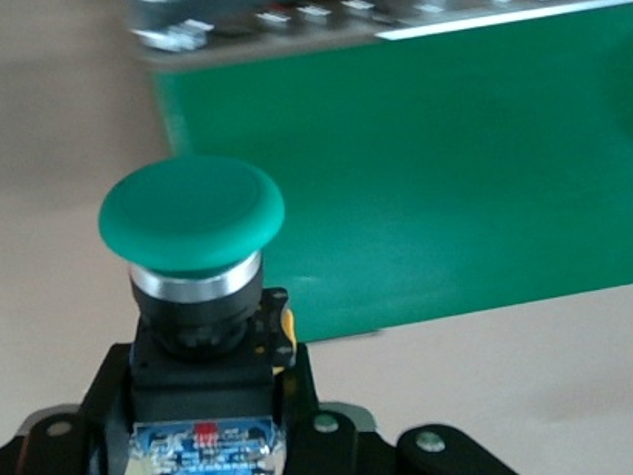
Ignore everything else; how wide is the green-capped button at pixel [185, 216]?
39 mm
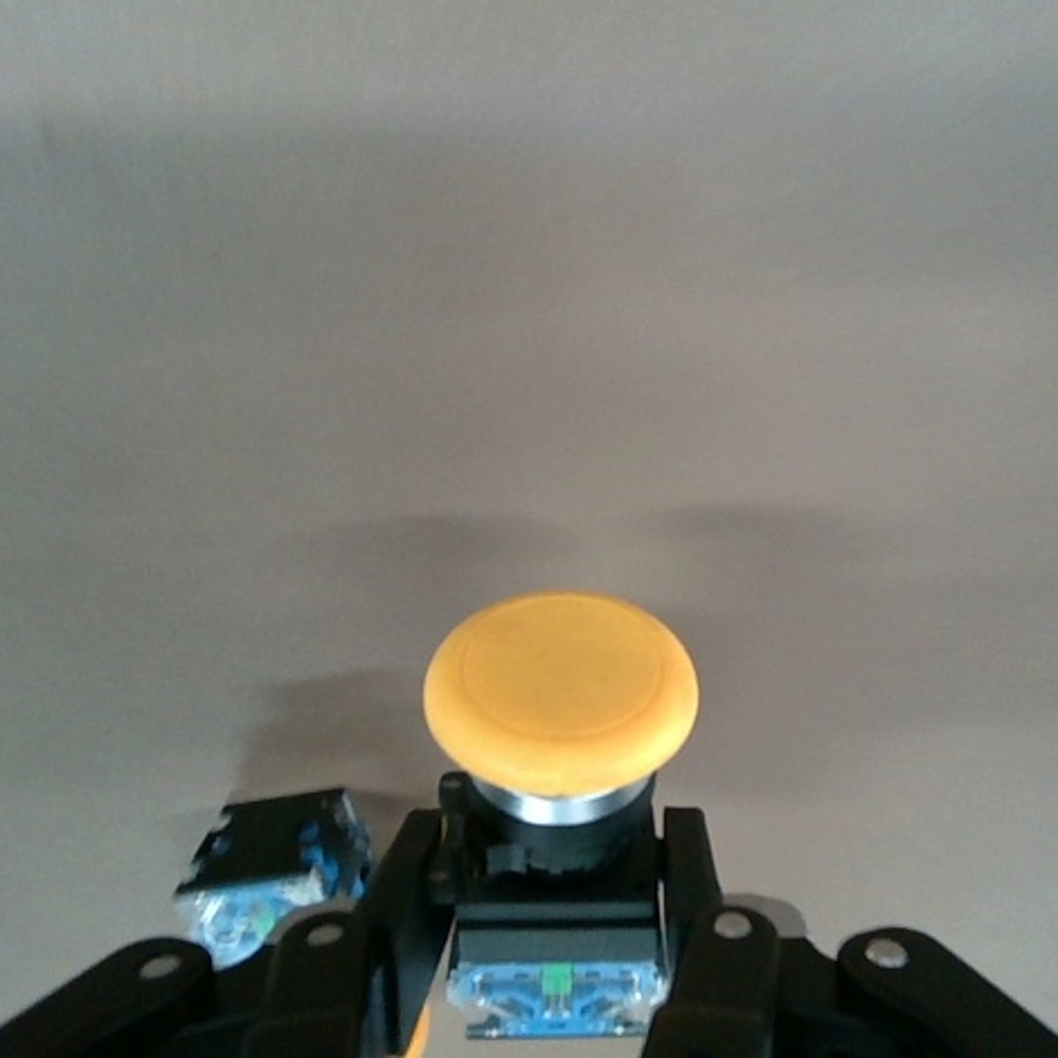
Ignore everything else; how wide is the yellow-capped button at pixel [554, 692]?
39 mm
